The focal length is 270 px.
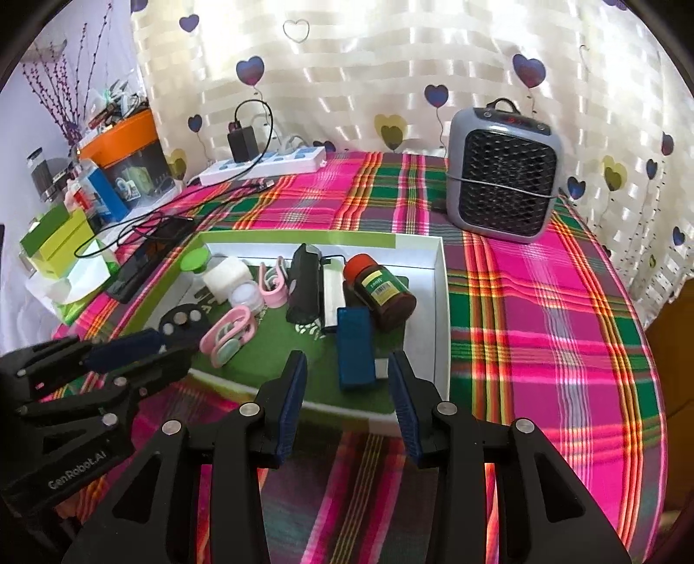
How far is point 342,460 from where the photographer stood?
0.129 meters

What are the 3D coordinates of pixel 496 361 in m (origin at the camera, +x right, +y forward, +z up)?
(0.104, 0.158, -0.048)

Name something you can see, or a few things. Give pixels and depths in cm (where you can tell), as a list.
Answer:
- black disc [184,321]: 18.2 cm
- tray [442,303]
- blue box [356,347]: 15.7 cm
- red lid [358,267]: 19.2 cm

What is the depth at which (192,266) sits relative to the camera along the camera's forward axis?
21.8 cm

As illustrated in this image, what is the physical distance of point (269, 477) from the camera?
124mm

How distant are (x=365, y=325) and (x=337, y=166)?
1.140ft

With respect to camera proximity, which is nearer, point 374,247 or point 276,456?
point 276,456

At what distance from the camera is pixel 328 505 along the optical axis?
11.1cm

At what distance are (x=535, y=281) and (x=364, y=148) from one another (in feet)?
1.304

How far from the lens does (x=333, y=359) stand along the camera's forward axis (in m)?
0.175

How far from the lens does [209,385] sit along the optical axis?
139 millimetres

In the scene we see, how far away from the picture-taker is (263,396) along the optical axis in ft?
0.279

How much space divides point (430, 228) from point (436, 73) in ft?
0.994

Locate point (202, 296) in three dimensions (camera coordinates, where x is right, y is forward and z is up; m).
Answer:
(-0.135, 0.229, -0.005)

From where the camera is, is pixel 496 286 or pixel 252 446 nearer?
pixel 252 446

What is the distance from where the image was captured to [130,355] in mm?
123

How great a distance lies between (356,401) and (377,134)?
1.504ft
